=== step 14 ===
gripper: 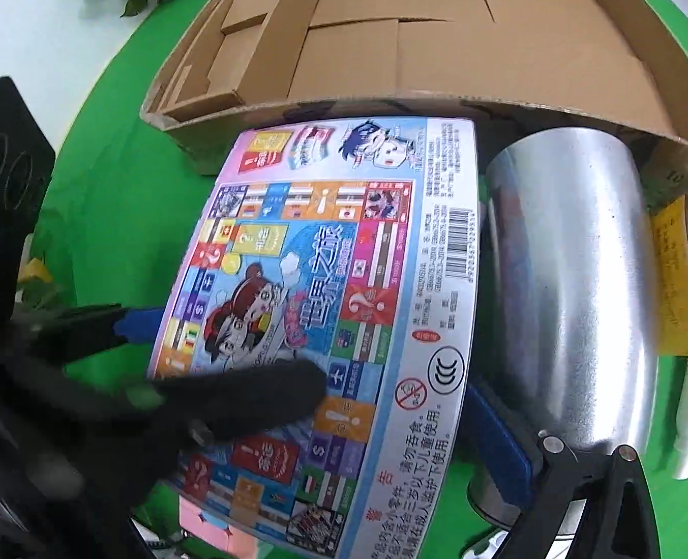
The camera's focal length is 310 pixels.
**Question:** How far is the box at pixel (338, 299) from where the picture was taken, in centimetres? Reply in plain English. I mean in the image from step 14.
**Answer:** The box at pixel (338, 299) has a depth from the camera of 10.8 cm.

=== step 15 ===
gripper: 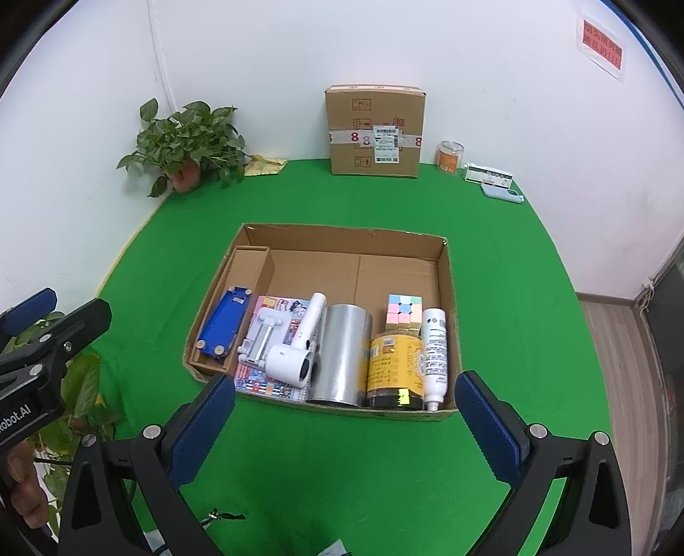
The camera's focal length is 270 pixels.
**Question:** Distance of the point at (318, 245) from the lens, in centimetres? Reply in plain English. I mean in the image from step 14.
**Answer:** Seen from the camera, the point at (318, 245) lies at a depth of 11.8 cm.

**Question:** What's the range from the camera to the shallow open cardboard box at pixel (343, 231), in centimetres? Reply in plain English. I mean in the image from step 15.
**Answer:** The distance between the lens and the shallow open cardboard box at pixel (343, 231) is 59.8 cm.

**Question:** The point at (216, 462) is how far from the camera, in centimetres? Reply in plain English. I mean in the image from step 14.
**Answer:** From the lens, the point at (216, 462) is about 9.9 cm away.

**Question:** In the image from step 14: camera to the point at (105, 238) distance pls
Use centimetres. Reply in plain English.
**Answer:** Looking through the camera, the point at (105, 238) is about 29.9 cm away.

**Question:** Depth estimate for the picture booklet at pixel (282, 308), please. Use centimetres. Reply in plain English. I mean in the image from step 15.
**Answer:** The picture puts the picture booklet at pixel (282, 308) at a depth of 49.7 cm.

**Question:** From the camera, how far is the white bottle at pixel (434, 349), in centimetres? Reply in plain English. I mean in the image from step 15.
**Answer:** Along the camera's viewing axis, the white bottle at pixel (434, 349) is 42.6 cm out.

